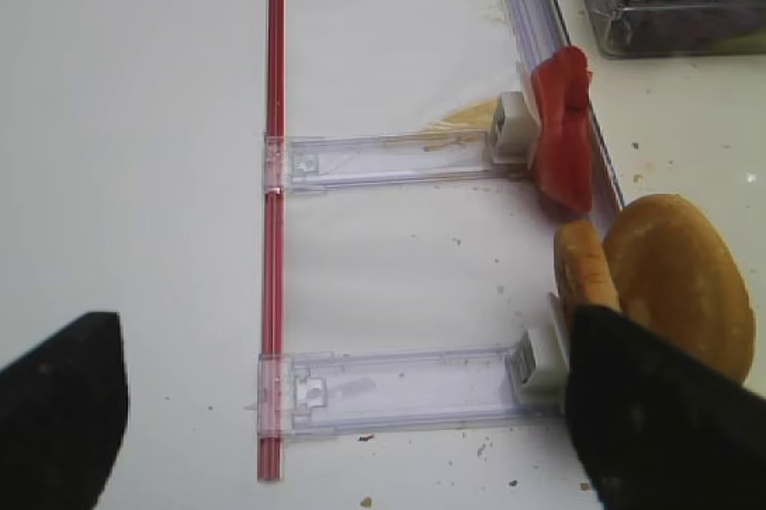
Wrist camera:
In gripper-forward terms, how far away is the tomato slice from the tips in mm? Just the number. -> 225
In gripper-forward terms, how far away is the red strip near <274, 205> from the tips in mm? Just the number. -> 262
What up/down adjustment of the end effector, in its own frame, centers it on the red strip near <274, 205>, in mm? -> 77 down
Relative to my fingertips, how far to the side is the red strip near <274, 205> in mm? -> 37 to the left
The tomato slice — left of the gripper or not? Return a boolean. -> False
